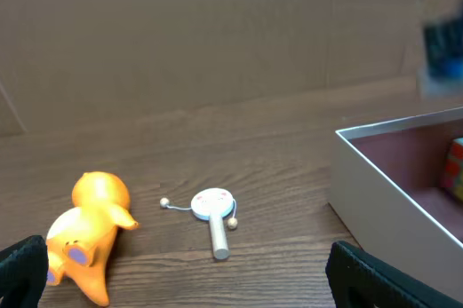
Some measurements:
Q: If the orange toy is the target, is a leftward correction in the camera view the wrong move?
A: No.
Q: Moving the orange toy the greatest distance sideways to touch a side border, which border, right or left, would it touch?
A: Right.
Q: If objects were handed over in order from the top of the image to the bottom, which of the cube at 458,170 or the orange toy would be handed over last?
A: The orange toy.
Q: To hide the cube at 458,170, which half of the photo should you cover, the left or right?
A: Right.
